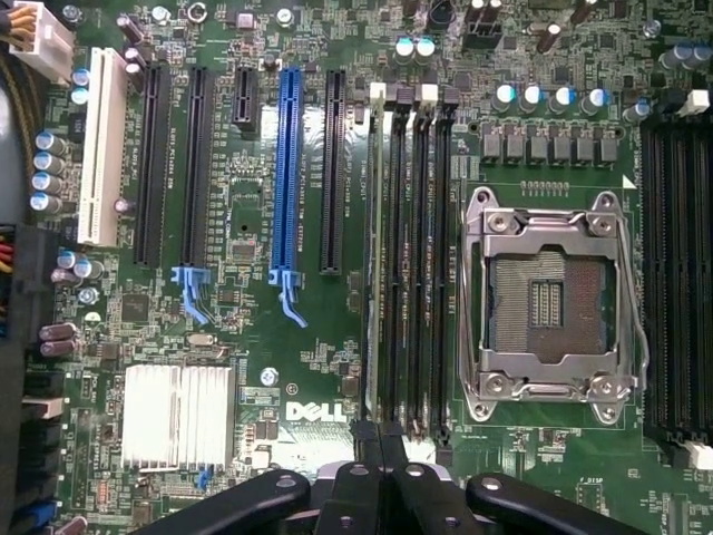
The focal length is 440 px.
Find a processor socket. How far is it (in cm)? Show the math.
Pixel: (553, 340)
Opposite edges: (551, 400), (556, 211)
Span in pixels = sqrt((556 - 551)^2 + (400 - 211)^2) = 189 px
Actual span ≈ 8.2 cm
Distance from the camera = focal length * actual span / span in pixels = 440 * 8.2 / 189 = 19.1 cm
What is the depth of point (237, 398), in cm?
19.3
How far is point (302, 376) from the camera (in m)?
0.194
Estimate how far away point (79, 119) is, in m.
0.198
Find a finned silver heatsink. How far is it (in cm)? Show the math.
Pixel: (179, 409)
Opposite edges: (123, 416), (233, 419)
Span in pixels = sqrt((233 - 123)^2 + (419 - 416)^2) = 110 px
Actual span ≈ 4.5 cm
Distance from the camera = focal length * actual span / span in pixels = 440 * 4.5 / 110 = 18.0 cm
